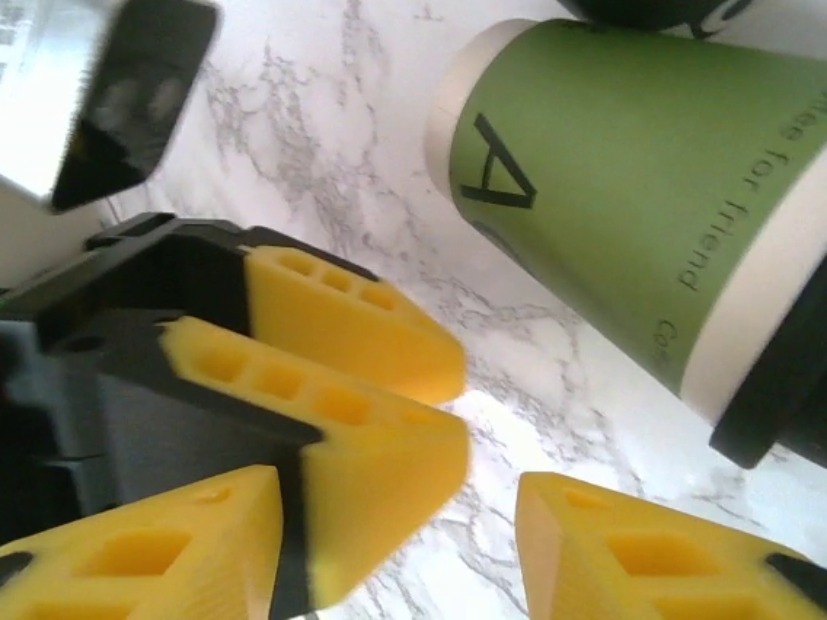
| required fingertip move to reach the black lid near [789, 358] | 5.9 cm to the right; 2.4 cm up; 0.4 cm forward |
